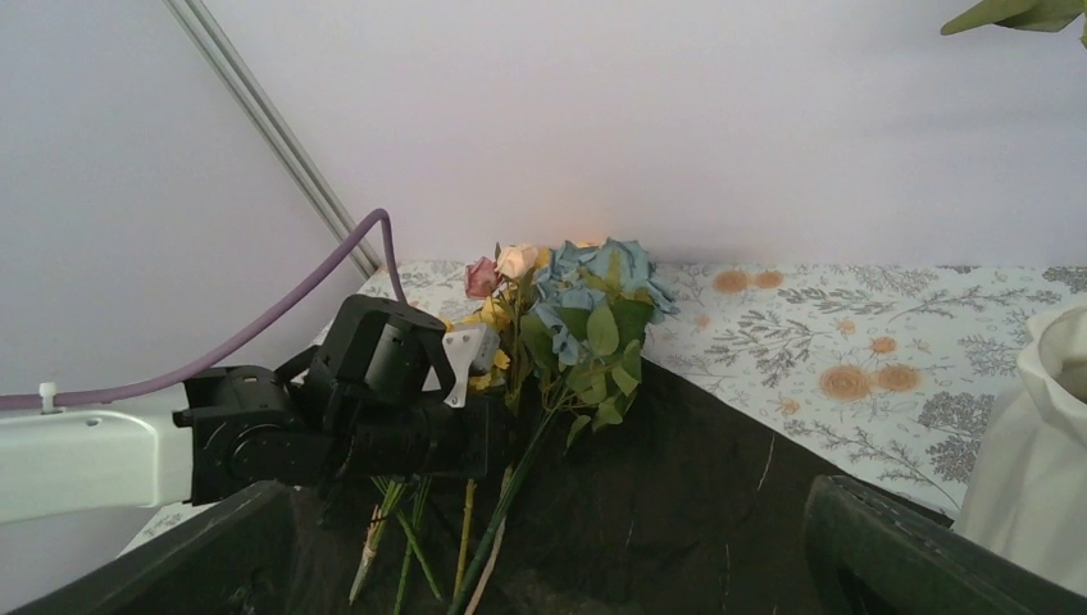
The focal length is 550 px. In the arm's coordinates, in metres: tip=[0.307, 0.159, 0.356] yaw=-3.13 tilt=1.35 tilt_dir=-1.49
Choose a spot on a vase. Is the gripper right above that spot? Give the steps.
Vase: pixel (1024, 505)
Going straight down, the gripper lands: below the picture
Error right in the picture ≈ 0.135 m
Error up in the picture ≈ 0.067 m
Picture right, in the arm's axes = (cos(yaw), sin(yaw)) = (cos(-3.13), sin(-3.13)) = (-1.000, -0.012)
Picture up, in the arm's axes = (-sin(yaw), cos(yaw)) = (0.012, -1.000)
Move = error right · picture right + error up · picture up = 0.135 · (-1.000, -0.012) + 0.067 · (0.012, -1.000) = (-0.134, -0.069) m
New position = tip + move = (0.307, 0.159) + (-0.134, -0.069) = (0.173, 0.090) m
Distance to move = √((-0.134)² + (-0.069)²) = 0.151 m
Lined up (within 0.02 m)? 0.151 ≥ 0.02, so no
